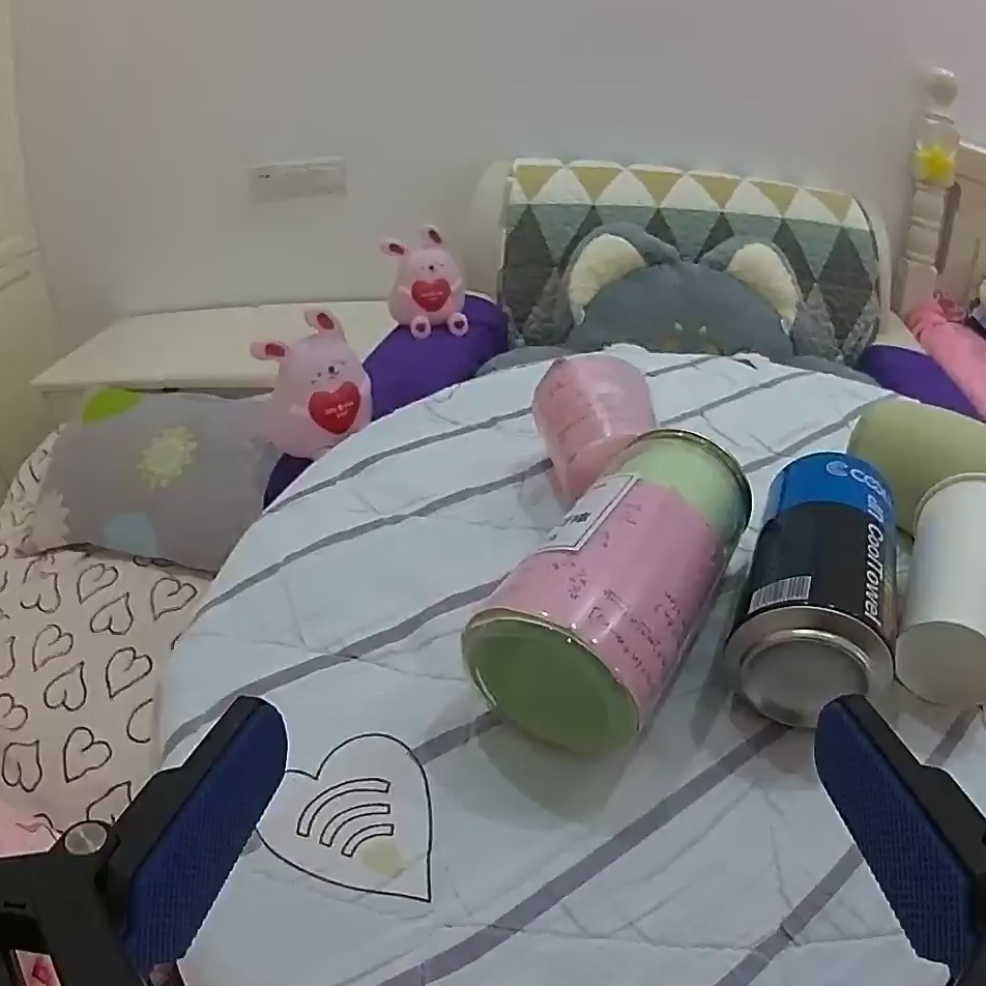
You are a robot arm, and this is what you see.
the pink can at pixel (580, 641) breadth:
6.0 cm
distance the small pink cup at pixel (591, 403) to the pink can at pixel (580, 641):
16.1 cm
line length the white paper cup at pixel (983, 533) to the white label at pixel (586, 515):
17.1 cm
